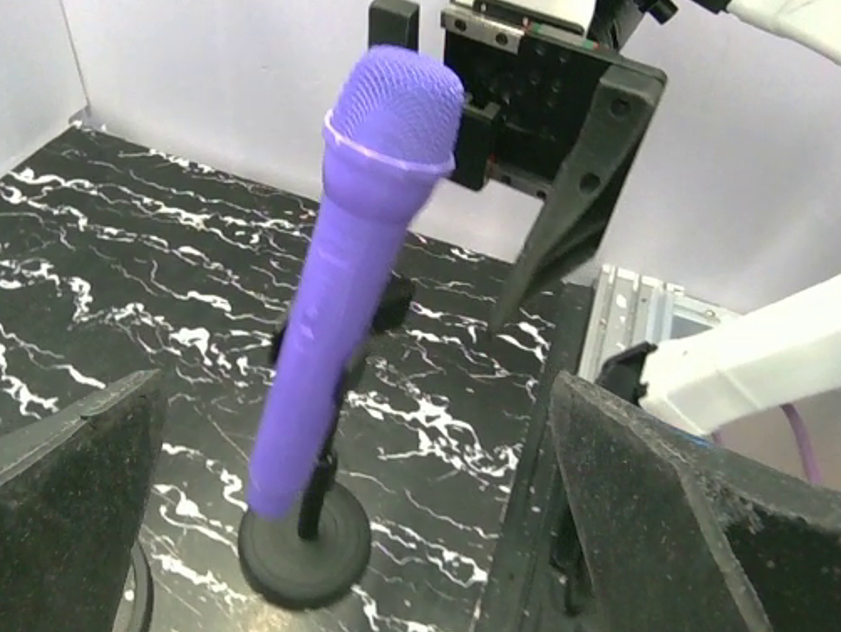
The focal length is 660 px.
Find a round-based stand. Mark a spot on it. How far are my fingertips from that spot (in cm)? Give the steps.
Where the fingertips would meet: at (358, 389), depth ≈ 14.9 cm
Round-based stand: at (302, 575), depth ≈ 51.2 cm
Forward = object depth - fingertip depth = 51.2 - 14.9 = 36.3 cm
Right of the fingertips ≈ -4.8 cm
Down from the fingertips ≈ 19.1 cm
Total distance = √(forward² + right² + down²) = √(36.3² + (-4.8)² + 19.1²) = 41.3 cm
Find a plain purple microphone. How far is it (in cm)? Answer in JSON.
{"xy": [396, 118], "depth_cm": 22.5}
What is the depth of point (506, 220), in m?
0.78
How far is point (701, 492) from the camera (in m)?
0.09
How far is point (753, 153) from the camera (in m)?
0.64
